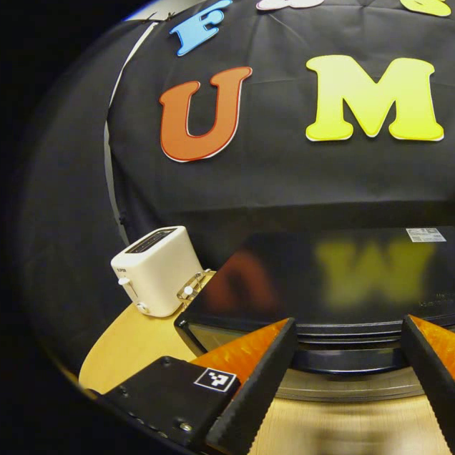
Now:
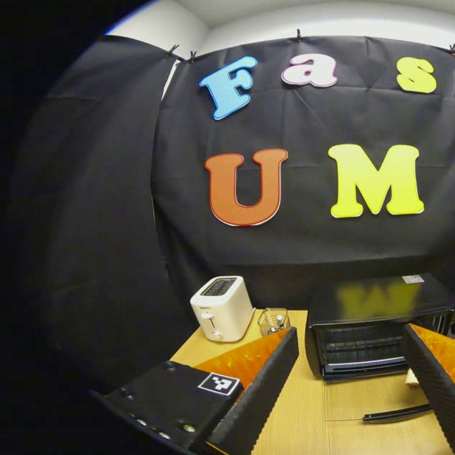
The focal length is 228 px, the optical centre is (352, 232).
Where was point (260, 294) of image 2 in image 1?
[211, 251]
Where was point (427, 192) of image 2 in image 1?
[447, 115]
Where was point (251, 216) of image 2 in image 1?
[203, 147]
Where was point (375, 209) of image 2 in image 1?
[372, 131]
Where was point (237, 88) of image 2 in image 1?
[206, 25]
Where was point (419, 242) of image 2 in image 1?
[436, 182]
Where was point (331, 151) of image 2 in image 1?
[310, 62]
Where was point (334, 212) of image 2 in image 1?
[310, 134]
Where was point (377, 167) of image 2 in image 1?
[375, 79]
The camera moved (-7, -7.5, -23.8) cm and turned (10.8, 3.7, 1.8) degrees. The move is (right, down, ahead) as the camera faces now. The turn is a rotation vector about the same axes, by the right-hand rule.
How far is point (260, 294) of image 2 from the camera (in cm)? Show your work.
Match in image 1: (211, 251)
Lens distortion: too large to triangulate
Estimated depth: about 71.1 cm
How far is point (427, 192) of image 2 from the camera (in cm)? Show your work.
Match in image 1: (447, 115)
Lens distortion: too large to triangulate
Estimated depth: about 75.0 cm
